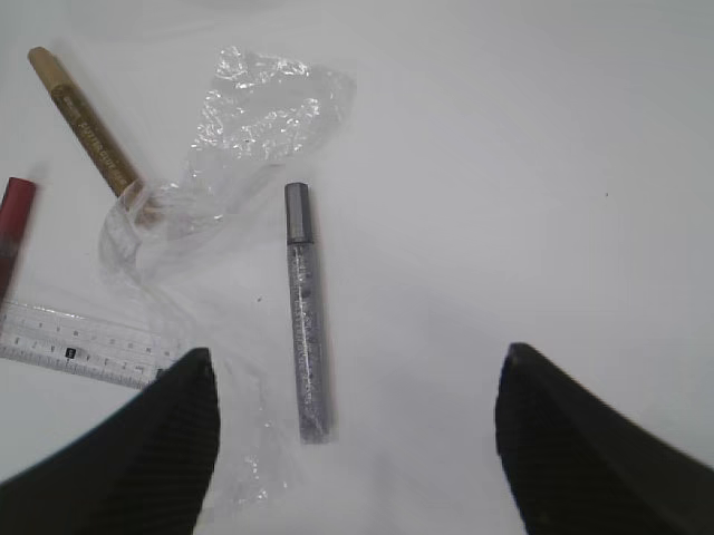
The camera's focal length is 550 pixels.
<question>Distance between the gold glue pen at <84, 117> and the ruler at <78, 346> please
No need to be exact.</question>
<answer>13 centimetres.</answer>
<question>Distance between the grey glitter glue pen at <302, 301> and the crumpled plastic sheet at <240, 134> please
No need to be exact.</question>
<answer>10 centimetres.</answer>
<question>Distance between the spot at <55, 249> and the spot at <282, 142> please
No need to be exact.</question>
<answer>14 centimetres.</answer>
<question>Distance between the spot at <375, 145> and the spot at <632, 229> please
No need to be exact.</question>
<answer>13 centimetres.</answer>
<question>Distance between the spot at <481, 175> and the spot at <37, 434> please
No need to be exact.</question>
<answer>27 centimetres.</answer>
